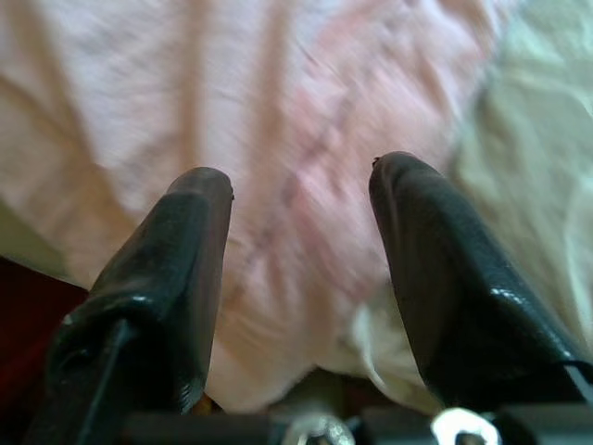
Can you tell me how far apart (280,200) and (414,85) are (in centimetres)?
7.2

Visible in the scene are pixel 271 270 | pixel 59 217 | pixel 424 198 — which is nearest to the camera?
pixel 424 198

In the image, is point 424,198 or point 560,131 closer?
point 424,198

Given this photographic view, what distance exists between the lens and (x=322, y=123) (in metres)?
0.15

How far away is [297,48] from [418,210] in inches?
4.18

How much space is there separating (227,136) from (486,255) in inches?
4.39

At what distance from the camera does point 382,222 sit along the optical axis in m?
0.10

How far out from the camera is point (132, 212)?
0.510 feet

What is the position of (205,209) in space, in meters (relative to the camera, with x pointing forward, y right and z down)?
(0.072, -0.017, -0.002)

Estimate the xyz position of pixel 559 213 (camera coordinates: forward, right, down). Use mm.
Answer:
(151, 111, -3)

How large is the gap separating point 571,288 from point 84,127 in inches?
8.25

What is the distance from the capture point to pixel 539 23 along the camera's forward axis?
0.17 m

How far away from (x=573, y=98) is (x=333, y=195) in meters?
0.12

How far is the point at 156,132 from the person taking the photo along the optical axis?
0.15m

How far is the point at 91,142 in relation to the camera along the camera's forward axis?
15.3cm

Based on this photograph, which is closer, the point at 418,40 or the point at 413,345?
the point at 413,345

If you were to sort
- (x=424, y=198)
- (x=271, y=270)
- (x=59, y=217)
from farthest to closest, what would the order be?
(x=59, y=217)
(x=271, y=270)
(x=424, y=198)

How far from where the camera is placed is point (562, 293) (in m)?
0.15

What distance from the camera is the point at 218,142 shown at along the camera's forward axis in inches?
5.78

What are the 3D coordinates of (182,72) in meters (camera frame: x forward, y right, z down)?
(0.151, -0.045, -0.060)

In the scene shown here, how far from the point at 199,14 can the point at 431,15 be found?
3.85 inches

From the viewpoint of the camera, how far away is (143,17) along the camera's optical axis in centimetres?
15.6

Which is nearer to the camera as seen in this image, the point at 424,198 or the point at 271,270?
the point at 424,198
